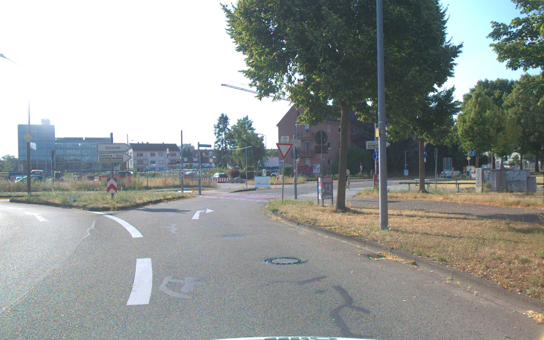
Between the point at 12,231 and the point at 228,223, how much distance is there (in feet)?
19.5

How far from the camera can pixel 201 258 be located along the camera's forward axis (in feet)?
27.0

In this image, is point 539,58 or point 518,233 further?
point 518,233

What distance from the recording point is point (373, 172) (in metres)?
69.5

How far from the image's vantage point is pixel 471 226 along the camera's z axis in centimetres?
1133

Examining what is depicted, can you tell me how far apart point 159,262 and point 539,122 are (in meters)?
79.8

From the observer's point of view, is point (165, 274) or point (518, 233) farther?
point (518, 233)

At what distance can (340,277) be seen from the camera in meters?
6.72

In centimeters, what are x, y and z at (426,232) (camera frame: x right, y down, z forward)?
(339, 141, 1034)

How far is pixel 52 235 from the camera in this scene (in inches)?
458

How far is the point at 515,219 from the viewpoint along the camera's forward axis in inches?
471

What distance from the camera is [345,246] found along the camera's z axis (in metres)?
9.52

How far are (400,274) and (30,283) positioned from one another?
5317mm

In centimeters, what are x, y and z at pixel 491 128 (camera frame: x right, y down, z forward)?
(2693, -458, 5725)

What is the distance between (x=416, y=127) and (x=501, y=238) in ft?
62.0

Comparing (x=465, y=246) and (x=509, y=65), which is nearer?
(x=509, y=65)

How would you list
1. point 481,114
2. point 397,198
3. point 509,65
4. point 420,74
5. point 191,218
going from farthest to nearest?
point 481,114 → point 397,198 → point 191,218 → point 420,74 → point 509,65

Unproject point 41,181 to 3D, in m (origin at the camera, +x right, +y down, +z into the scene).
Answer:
(-24.00, 1.41, 46.66)

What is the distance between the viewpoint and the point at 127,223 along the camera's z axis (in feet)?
47.3

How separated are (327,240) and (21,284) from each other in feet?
20.1

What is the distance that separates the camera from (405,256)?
8032mm

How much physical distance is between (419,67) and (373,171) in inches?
2629

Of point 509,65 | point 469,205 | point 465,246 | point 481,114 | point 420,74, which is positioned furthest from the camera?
point 481,114
